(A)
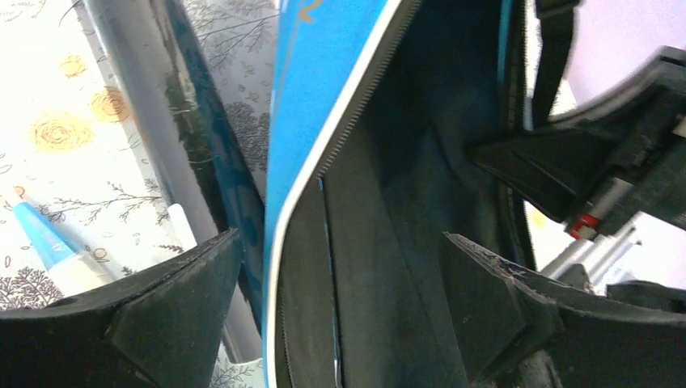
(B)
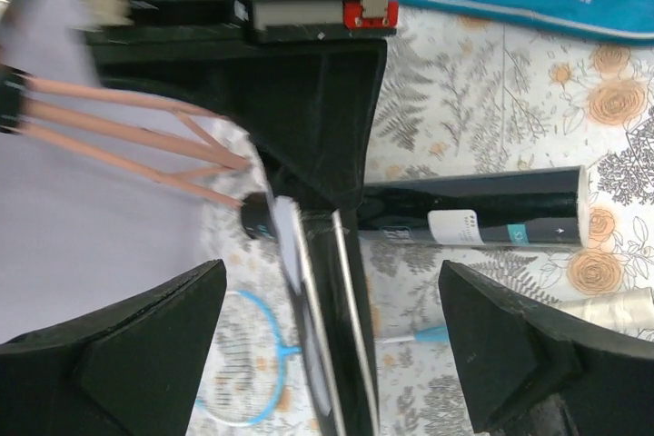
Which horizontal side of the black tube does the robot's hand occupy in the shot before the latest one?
Right.
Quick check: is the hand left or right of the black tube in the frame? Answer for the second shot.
Left.
